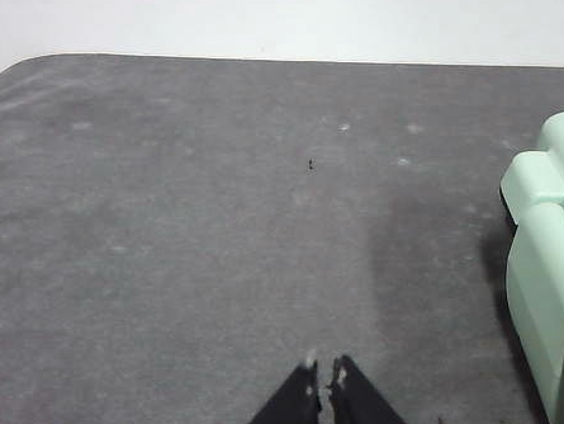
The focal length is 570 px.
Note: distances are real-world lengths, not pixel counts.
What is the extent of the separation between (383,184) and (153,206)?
167 mm

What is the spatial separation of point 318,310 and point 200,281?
0.236 ft

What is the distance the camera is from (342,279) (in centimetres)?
33.3

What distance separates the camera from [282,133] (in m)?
0.51

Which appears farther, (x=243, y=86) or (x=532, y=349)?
(x=243, y=86)

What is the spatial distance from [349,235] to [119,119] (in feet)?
0.89

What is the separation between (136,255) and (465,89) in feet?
1.34

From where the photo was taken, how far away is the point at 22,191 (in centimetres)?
42.7

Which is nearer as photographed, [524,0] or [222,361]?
[222,361]

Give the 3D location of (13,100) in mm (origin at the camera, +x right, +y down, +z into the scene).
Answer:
(-258, -107, 587)

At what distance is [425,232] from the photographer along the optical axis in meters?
0.37

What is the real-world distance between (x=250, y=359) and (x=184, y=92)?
15.24 inches

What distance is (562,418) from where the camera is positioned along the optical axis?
227 millimetres

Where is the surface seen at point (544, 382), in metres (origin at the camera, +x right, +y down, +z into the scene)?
(0.112, 0.073, 0.237)

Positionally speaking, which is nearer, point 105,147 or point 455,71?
point 105,147

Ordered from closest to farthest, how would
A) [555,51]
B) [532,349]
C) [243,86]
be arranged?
[532,349], [243,86], [555,51]

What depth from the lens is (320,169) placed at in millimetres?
453

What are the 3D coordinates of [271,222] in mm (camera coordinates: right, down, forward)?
(-7, 7, 387)

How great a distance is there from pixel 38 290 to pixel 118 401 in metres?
0.10

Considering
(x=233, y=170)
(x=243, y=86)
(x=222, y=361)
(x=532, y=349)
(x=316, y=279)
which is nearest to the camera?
(x=532, y=349)

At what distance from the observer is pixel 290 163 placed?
1.516 feet

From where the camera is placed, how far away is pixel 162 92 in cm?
60.5

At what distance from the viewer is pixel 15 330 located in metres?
0.30
